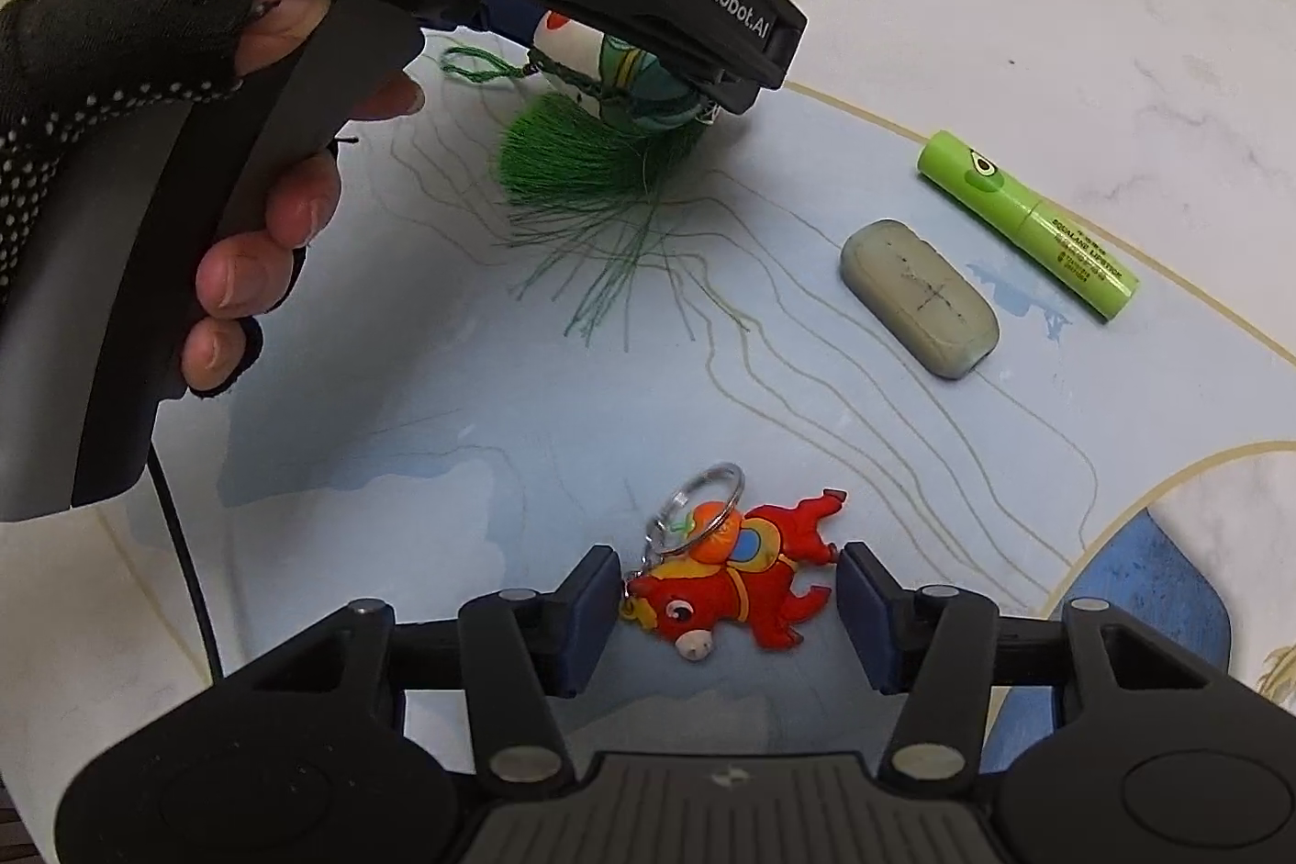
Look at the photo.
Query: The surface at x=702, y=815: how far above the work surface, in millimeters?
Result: about 120 mm
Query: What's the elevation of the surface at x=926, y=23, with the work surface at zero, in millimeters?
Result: about 0 mm
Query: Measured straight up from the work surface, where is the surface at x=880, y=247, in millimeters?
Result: about 15 mm
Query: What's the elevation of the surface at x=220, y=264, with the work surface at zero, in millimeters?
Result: about 101 mm
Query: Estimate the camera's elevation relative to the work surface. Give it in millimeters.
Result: about 179 mm
